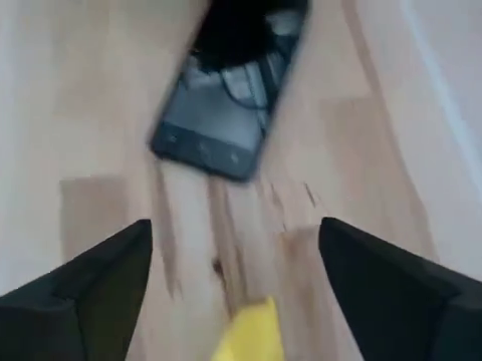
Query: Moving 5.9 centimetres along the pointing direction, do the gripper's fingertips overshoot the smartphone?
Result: No
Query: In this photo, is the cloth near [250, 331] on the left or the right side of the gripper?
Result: Right
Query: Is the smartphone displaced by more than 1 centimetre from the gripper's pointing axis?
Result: Yes
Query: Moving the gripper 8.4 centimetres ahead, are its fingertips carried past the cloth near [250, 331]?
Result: Yes
